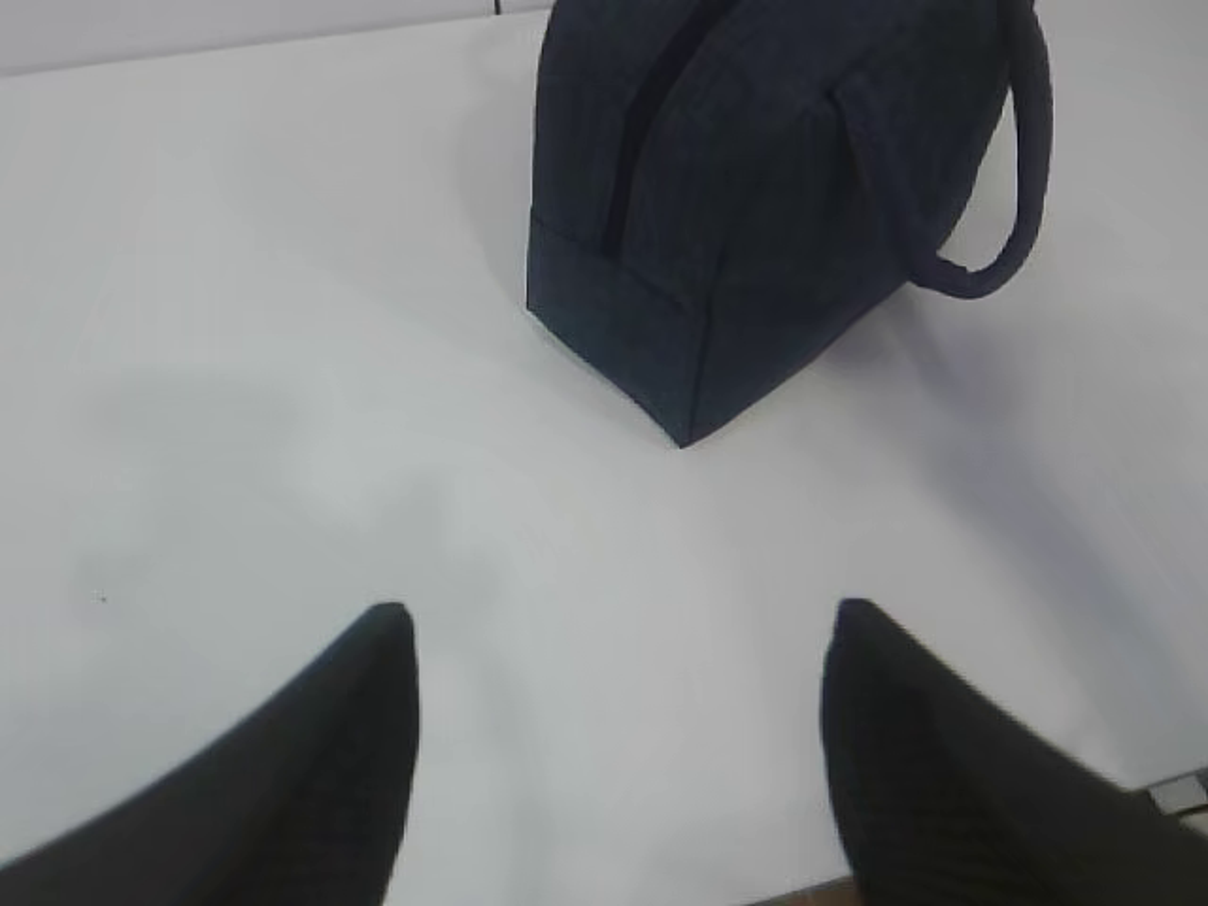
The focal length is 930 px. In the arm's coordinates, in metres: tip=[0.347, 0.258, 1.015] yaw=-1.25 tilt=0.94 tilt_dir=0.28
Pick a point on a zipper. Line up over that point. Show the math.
Zipper: at (623, 197)
Where the gripper would land: (566, 890)
Error right in the picture ≈ 0.010 m
Error up in the picture ≈ 0.231 m
Picture right, in the arm's axes = (cos(yaw), sin(yaw)) = (cos(-1.25), sin(-1.25)) = (0.315, -0.949)
Picture up, in the arm's axes = (-sin(yaw), cos(yaw)) = (0.949, 0.315)
Move = error right * picture right + error up * picture up = 0.010 * (0.315, -0.949) + 0.231 * (0.949, 0.315) = (0.222, 0.063) m
New position = tip + move = (0.347, 0.258) + (0.222, 0.063) = (0.569, 0.321) m
Distance to move = sqrt(0.222^2 + 0.063^2) = 0.231 m
Already lined up (within 0.02 m)? 0.231 >= 0.02, so no
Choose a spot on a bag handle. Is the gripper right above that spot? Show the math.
Bag handle: at (933, 272)
Where the gripper would land: (566, 890)
Error right in the picture ≈ 0.130 m
Error up in the picture ≈ 0.203 m
Picture right, in the arm's axes = (cos(yaw), sin(yaw)) = (cos(-1.25), sin(-1.25)) = (0.315, -0.949)
Picture up, in the arm's axes = (-sin(yaw), cos(yaw)) = (0.949, 0.315)
Move = error right * picture right + error up * picture up = 0.130 * (0.315, -0.949) + 0.203 * (0.949, 0.315) = (0.234, -0.059) m
New position = tip + move = (0.347, 0.258) + (0.234, -0.059) = (0.581, 0.199) m
Distance to move = sqrt(0.234^2 + (-0.059)^2) = 0.241 m
Lined up (within 0.02 m)? 0.241 >= 0.02, so no
